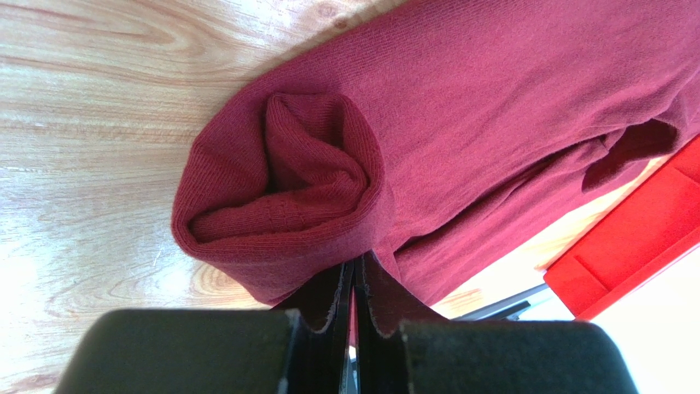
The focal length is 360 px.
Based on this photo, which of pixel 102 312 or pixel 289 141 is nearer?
pixel 289 141

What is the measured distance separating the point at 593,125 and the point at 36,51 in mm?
212

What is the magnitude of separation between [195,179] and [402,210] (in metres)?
0.10

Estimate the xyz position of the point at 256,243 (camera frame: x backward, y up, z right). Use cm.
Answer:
(-9.7, -1.2, -2.7)

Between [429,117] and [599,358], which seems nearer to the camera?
[599,358]

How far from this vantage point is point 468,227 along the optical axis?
8.22 inches

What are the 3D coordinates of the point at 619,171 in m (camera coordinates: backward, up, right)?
(-0.219, 0.018, 0.164)

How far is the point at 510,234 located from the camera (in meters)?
0.26

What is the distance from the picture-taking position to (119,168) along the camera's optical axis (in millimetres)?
89

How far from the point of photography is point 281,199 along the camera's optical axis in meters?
0.10

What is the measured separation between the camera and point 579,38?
13.7 cm

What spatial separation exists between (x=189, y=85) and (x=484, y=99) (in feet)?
0.34

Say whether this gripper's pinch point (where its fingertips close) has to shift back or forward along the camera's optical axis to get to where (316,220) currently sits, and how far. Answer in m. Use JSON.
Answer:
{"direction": "back", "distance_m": 0.049}

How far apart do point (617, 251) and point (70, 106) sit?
19.86 inches

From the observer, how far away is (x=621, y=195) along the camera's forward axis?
15.11 inches

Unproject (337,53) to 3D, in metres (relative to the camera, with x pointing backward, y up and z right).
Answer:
(-0.093, 0.038, -0.005)

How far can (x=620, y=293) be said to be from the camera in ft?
1.31

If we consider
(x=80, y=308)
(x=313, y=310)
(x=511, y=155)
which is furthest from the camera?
(x=511, y=155)

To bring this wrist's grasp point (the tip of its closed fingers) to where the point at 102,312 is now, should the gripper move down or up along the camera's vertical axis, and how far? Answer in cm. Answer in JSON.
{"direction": "down", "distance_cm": 2.0}

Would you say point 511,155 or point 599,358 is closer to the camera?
point 599,358

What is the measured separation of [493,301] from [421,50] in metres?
0.43

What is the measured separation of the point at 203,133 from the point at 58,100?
1.15 inches

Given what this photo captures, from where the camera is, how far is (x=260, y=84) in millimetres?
89

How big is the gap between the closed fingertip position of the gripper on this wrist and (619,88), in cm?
14.0

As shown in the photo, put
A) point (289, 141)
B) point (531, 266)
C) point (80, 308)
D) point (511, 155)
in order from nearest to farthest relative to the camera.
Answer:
point (289, 141) → point (80, 308) → point (511, 155) → point (531, 266)

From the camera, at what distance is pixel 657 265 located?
0.37 m

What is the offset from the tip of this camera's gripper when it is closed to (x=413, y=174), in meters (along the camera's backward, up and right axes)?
(0.000, 0.030, 0.025)
